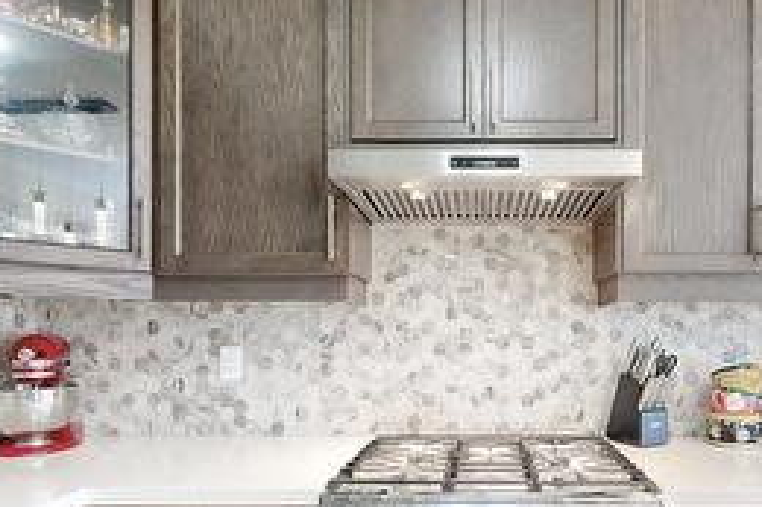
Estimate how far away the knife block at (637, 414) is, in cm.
194.5
